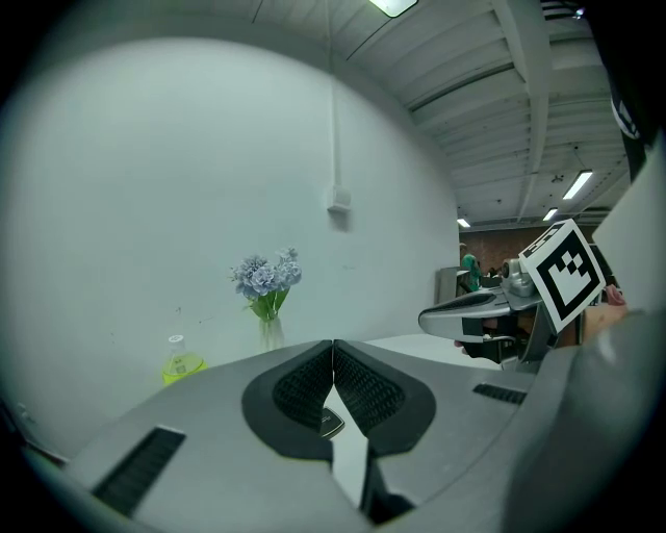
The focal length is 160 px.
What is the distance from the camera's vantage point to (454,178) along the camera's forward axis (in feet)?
6.923

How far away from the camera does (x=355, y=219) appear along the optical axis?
0.674 metres

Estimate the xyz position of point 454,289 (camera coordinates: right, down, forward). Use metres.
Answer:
(0.991, 0.202, 1.059)

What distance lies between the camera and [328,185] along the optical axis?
597 millimetres

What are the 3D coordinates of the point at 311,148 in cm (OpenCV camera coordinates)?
(-7.5, -47.3, 55.1)

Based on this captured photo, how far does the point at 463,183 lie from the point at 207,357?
3.787 meters

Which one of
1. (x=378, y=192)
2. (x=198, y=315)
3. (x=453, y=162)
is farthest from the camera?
(x=453, y=162)

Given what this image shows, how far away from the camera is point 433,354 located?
1.603ft

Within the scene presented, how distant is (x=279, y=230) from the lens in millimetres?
496

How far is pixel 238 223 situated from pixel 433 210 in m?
1.429

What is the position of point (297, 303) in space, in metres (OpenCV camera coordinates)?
(-0.115, 0.135, 0.531)

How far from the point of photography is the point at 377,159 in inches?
30.25

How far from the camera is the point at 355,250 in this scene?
67.6 cm

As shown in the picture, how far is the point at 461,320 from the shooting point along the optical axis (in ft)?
0.397

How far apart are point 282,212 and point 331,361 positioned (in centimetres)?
49.4

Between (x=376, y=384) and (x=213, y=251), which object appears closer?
(x=376, y=384)

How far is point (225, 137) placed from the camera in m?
0.375

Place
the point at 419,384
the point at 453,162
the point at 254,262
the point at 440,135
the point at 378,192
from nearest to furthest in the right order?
the point at 419,384, the point at 254,262, the point at 378,192, the point at 440,135, the point at 453,162

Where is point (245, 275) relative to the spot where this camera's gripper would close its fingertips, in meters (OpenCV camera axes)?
(-0.172, -0.033, 0.172)

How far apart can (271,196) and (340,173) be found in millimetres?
334

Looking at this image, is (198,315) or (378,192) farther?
(378,192)

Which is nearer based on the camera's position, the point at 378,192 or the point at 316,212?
the point at 316,212

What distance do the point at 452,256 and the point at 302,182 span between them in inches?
68.02

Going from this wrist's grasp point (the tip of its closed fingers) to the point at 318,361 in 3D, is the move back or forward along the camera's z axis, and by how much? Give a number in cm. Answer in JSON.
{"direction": "back", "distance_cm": 2.2}

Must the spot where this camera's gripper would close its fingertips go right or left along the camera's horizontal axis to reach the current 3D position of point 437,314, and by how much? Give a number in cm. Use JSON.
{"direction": "right", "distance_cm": 10.3}

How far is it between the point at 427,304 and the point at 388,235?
0.711 m

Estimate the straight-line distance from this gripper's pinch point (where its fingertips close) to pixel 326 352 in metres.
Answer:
0.018
